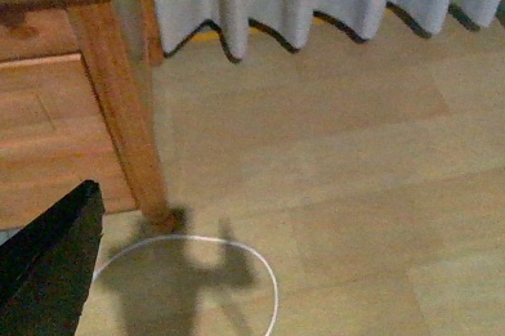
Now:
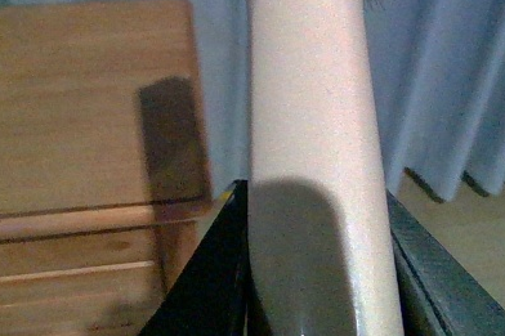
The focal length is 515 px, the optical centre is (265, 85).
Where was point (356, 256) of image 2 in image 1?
moved
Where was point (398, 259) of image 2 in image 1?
on the gripper
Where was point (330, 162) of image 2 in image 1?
moved
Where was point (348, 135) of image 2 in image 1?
out of view
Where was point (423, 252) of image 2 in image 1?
on the gripper
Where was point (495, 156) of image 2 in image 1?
out of view
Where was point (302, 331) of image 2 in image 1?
out of view
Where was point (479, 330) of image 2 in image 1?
on the gripper
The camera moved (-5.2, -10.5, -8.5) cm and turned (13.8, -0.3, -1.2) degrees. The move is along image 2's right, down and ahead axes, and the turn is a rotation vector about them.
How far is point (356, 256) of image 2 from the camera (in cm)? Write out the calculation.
In image 1: it moved, so can't triangulate
Estimated depth ≈ 7.5 cm
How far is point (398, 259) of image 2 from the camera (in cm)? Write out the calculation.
In image 1: it moves with the camera, so can't triangulate
Estimated depth ≈ 7.7 cm
